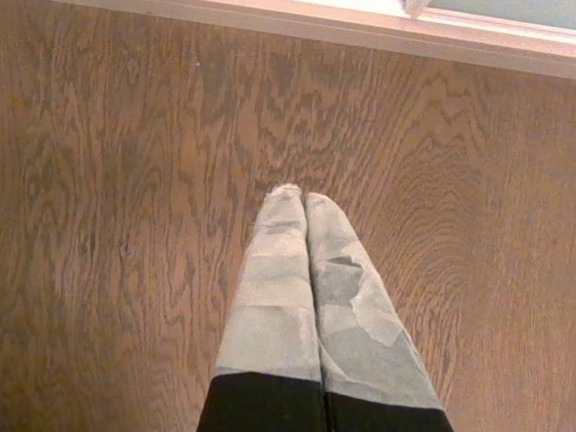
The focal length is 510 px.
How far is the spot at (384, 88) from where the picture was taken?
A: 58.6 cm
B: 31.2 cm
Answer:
A
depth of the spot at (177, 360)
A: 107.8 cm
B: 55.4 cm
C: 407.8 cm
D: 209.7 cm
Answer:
B
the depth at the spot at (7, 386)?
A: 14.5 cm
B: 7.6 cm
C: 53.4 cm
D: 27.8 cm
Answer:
C
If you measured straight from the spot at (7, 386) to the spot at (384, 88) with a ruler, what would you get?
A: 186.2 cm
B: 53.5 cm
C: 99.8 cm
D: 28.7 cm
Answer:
B
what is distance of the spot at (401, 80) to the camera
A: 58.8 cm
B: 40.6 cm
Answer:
A
